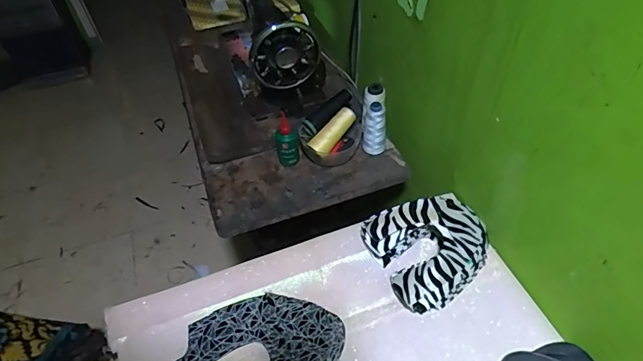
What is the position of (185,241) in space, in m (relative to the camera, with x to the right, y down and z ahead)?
(-0.544, 0.246, 1.711)

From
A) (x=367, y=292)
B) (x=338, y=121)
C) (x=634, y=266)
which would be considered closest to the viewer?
(x=634, y=266)

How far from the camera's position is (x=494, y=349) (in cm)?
60.1

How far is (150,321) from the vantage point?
65.7cm

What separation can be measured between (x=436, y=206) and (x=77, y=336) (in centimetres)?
102.6

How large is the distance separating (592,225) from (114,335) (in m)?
0.668

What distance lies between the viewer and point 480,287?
2.196ft

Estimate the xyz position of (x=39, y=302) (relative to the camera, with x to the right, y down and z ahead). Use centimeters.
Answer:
(-108.0, 46.6, 163.9)

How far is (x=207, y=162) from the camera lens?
2.927ft

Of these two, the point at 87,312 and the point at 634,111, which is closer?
the point at 634,111

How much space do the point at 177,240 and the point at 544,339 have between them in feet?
4.651

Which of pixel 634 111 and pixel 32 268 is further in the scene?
pixel 32 268

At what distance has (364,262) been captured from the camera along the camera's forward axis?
27.56 inches

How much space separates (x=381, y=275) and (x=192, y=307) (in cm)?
30.1

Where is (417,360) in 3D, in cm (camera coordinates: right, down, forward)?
(13.6, 25.5, 60.6)

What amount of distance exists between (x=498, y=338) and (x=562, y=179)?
24.3cm

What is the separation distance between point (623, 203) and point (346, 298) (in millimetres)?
387

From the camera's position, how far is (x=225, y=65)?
3.549 ft

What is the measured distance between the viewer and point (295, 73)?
0.877 metres

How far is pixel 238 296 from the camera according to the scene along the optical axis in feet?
2.220

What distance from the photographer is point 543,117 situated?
0.533 metres

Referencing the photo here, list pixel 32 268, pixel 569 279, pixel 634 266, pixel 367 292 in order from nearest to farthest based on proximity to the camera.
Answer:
pixel 634 266, pixel 569 279, pixel 367 292, pixel 32 268

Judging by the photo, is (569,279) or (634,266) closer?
(634,266)
